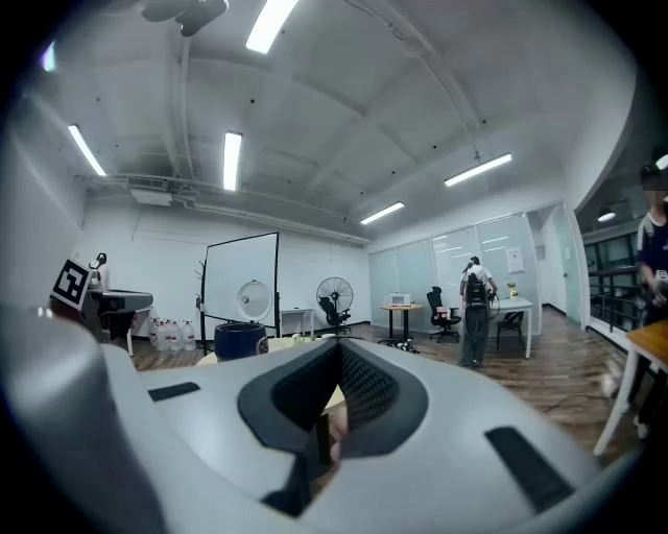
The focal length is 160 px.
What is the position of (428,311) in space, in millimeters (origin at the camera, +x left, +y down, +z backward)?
(-2082, 1173, -3389)

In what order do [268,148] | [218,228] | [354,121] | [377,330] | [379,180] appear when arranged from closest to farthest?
[354,121] < [268,148] < [218,228] < [379,180] < [377,330]

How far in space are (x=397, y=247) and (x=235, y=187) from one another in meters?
4.055

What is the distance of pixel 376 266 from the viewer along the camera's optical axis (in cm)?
487.1

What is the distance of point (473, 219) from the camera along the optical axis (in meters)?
2.748

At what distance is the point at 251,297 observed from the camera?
2.980 ft

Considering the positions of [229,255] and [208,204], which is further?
[208,204]

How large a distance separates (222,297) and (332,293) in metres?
2.123

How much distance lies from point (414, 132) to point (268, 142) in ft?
8.522

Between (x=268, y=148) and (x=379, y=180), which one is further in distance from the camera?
(x=379, y=180)

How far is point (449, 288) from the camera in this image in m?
3.077

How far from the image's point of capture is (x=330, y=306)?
12.248ft

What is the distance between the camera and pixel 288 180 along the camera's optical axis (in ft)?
11.143

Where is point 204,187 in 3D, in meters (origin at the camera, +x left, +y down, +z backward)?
(2.768, -1.520, -2.378)

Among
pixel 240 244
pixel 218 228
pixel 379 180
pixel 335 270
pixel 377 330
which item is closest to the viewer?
pixel 240 244

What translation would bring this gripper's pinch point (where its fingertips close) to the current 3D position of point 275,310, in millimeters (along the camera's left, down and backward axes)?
(575, 367, -1176)

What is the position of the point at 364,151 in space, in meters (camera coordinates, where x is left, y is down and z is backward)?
(-0.453, -2.156, -2.664)

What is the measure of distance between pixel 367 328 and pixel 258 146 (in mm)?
5030

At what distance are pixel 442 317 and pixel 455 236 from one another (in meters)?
1.821

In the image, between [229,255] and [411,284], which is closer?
[229,255]

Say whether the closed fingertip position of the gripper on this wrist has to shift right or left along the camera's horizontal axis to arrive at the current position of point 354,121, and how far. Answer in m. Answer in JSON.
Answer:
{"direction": "right", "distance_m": 0.216}

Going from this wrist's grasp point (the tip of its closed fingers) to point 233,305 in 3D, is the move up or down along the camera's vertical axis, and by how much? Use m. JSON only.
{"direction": "down", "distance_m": 0.389}

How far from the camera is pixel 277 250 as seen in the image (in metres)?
1.389

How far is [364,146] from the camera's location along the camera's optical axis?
254.7 centimetres

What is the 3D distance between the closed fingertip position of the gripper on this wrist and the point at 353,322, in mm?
4763

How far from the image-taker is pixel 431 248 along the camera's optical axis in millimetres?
3515

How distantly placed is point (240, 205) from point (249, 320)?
3.366 meters
